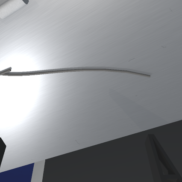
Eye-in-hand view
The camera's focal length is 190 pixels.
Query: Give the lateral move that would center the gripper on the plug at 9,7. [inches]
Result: left 2.3
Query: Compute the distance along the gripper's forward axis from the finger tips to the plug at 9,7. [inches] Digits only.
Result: 4.0
